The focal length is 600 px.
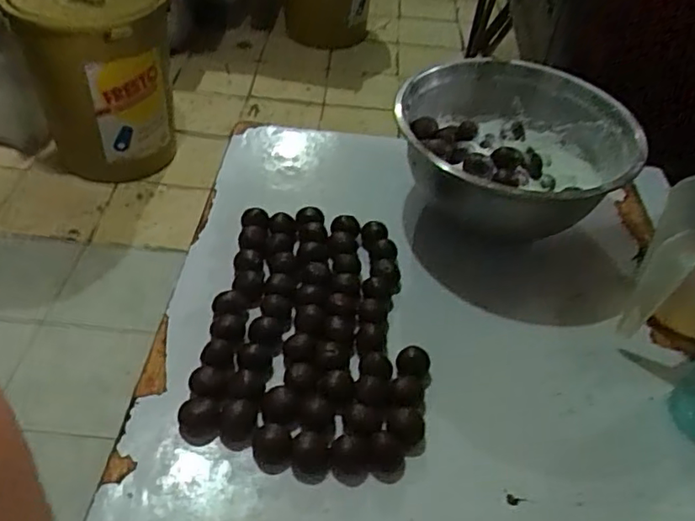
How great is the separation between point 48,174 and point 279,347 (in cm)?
153.4

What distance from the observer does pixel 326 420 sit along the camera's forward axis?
0.570m

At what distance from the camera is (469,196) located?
29.15 inches

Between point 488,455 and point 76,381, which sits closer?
point 488,455

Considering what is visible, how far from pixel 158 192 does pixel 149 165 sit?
0.290 ft

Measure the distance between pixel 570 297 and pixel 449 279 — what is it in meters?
0.156

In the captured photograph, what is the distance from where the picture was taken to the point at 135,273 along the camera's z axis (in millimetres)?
1639

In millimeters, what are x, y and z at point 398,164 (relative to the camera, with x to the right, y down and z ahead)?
(71, -135, 844)

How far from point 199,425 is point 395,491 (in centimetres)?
18.9

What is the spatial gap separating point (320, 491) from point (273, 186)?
440mm

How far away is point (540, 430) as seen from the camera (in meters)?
0.611

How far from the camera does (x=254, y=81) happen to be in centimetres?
263.0

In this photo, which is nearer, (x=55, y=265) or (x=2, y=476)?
(x=2, y=476)

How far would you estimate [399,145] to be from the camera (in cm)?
88.5

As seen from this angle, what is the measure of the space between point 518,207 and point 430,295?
0.154m

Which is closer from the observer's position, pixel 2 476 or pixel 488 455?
pixel 2 476

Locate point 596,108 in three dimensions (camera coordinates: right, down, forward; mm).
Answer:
(349, -213, 847)

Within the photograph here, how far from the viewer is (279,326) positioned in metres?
0.650

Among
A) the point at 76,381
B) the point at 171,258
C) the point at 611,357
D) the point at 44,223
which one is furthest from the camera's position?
the point at 44,223

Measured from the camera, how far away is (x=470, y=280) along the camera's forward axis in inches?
32.05

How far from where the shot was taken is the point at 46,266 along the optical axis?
166.9cm

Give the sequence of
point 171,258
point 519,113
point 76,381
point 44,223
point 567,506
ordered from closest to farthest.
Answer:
point 567,506, point 519,113, point 76,381, point 171,258, point 44,223

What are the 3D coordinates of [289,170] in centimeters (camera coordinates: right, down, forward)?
(-8.2, -12.9, 85.9)
